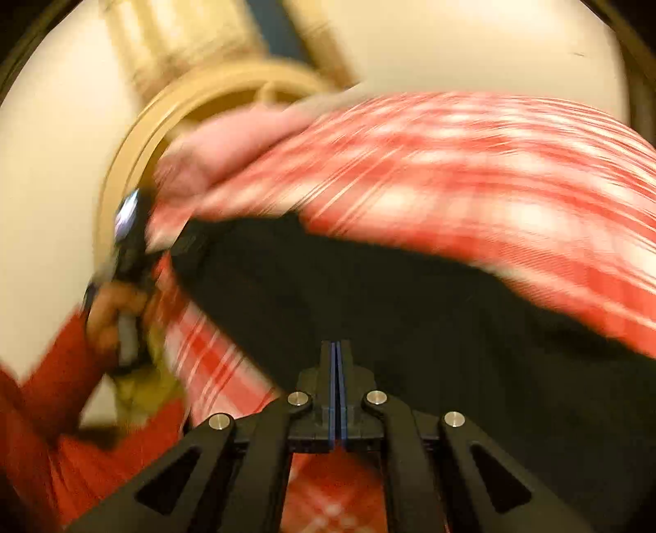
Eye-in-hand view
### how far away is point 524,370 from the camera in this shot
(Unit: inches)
4.2in

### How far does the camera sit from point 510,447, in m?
0.083m

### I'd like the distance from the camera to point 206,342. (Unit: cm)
24.2cm

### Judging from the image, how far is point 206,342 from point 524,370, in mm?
280mm

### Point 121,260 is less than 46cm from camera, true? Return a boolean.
true

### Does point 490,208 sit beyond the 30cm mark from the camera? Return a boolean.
false

